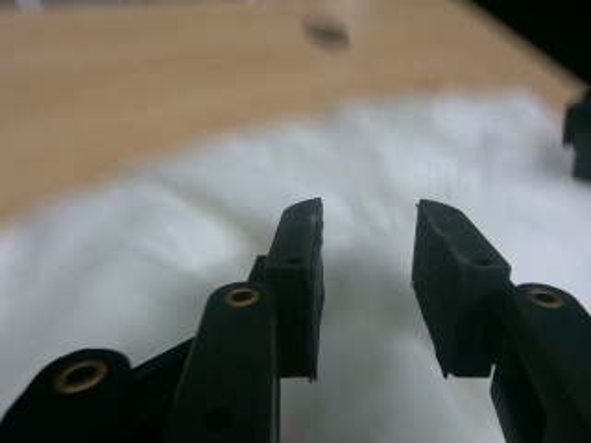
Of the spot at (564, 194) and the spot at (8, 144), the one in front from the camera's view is the spot at (8, 144).
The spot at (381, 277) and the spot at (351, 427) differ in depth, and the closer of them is the spot at (351, 427).
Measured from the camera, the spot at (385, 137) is 301 mm away.
